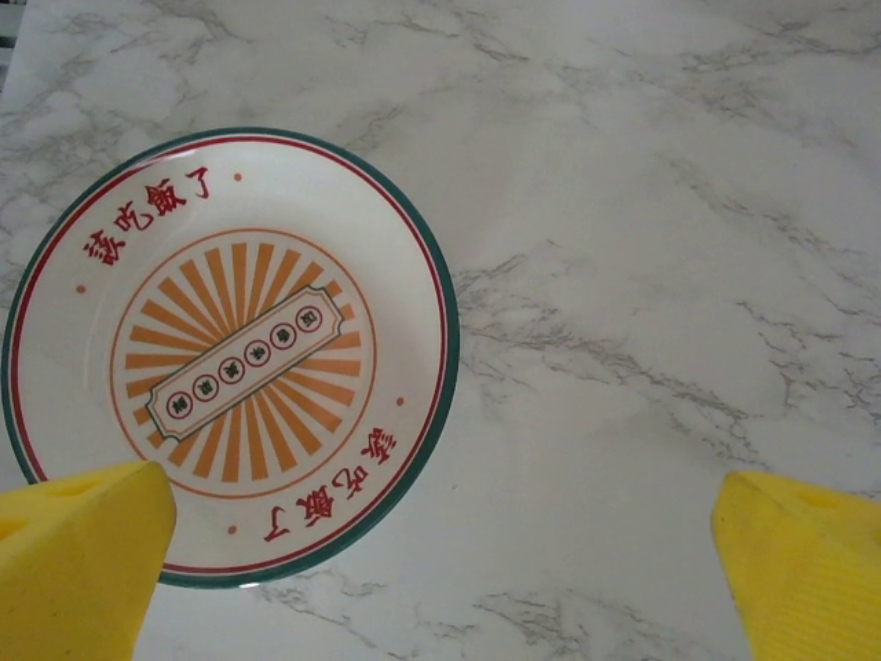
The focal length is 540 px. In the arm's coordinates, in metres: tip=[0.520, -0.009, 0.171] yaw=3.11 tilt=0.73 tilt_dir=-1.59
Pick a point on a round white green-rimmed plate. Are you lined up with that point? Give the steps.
Round white green-rimmed plate: pixel (234, 317)
Going straight down, the gripper lands at: (448, 464)
Error right in the image ~ -0.100 m
Error up in the image ~ 0.066 m
Image right, in the arm's axes = (cos(yaw), sin(yaw)) = (cos(3.11), sin(3.11)) = (-1.000, 0.032)
Image up, in the arm's axes = (-sin(yaw), cos(yaw)) = (-0.032, -1.000)
Move = error right * image right + error up * image up = -0.100 * (-1.000, 0.032) + 0.066 * (-0.032, -1.000) = (0.098, -0.069) m
Goal = tip + move = (0.520, -0.009) + (0.098, -0.069) = (0.618, -0.078) m
Distance to move = sqrt(0.098**2 + (-0.069)**2) = 0.120 m
Lined up (within 0.02 m)? 0.120 >= 0.02, so no
